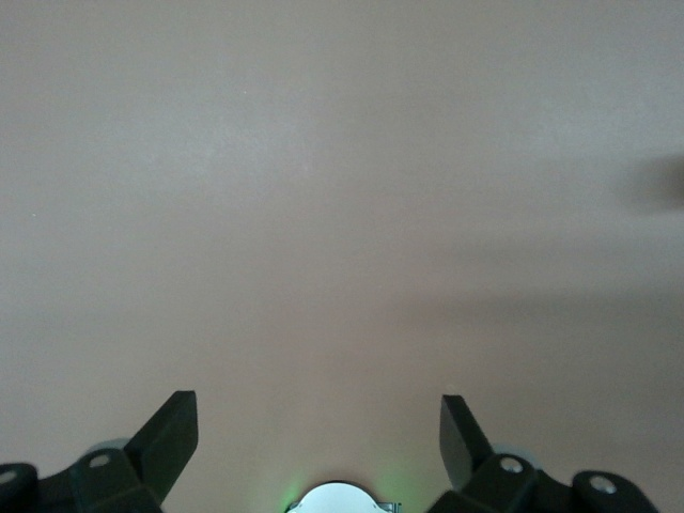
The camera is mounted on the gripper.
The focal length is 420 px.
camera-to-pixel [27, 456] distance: 72 cm
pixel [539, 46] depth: 57 cm
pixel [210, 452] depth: 70 cm
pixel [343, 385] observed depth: 67 cm
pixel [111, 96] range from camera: 60 cm
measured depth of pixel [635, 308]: 63 cm
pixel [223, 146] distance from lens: 61 cm
